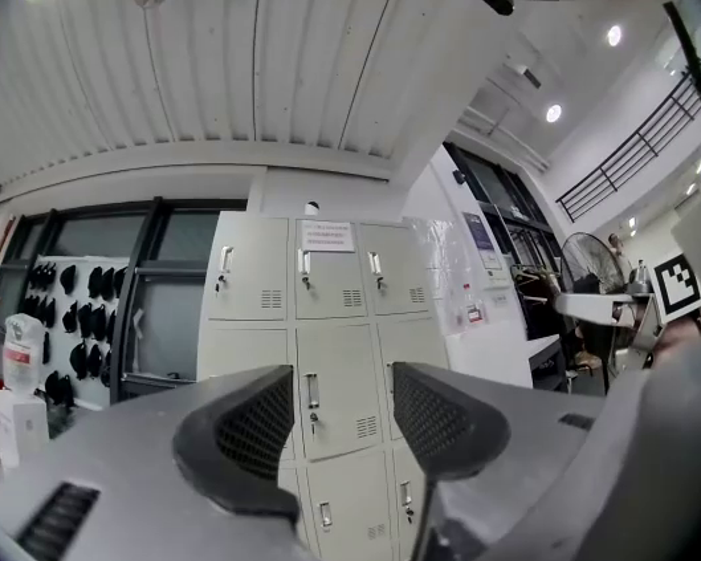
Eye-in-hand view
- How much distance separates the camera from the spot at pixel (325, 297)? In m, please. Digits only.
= 0.72
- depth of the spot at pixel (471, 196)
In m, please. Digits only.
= 2.13
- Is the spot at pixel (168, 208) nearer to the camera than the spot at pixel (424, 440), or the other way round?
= spot at pixel (424, 440)
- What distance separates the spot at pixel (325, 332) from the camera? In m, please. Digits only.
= 0.67
